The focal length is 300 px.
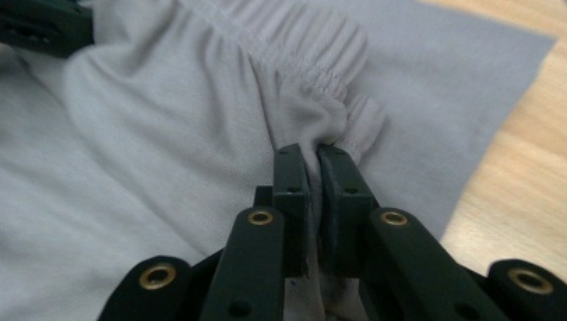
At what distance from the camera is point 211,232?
93 mm

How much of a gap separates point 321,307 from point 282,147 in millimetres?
51

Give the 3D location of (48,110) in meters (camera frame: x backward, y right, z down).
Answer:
(-0.119, -0.094, -0.020)

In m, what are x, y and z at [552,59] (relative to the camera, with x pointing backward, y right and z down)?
(-0.149, 0.131, -0.049)

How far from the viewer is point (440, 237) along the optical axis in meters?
0.101

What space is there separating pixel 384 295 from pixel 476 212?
0.075 m

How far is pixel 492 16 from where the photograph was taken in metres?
0.163

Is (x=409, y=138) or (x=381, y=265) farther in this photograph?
(x=409, y=138)

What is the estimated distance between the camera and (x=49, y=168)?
0.102 metres

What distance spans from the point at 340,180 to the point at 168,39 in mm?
98

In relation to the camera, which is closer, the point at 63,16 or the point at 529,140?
the point at 63,16

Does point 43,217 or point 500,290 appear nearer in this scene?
point 500,290

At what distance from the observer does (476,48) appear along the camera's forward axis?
0.134m

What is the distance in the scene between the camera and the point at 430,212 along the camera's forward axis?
0.097 m

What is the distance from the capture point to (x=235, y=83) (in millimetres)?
118

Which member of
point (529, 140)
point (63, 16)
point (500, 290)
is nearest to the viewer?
point (500, 290)

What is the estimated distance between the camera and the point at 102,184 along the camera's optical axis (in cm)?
9.9

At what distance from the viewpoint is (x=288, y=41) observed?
125 mm

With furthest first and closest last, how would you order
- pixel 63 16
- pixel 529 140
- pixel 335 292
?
pixel 529 140, pixel 63 16, pixel 335 292

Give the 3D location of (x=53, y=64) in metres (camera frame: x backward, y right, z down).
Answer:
(-0.123, -0.096, -0.040)

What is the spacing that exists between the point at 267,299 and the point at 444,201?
7.4 cm

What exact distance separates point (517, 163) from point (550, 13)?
0.320 feet

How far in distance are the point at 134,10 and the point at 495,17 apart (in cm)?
18.0
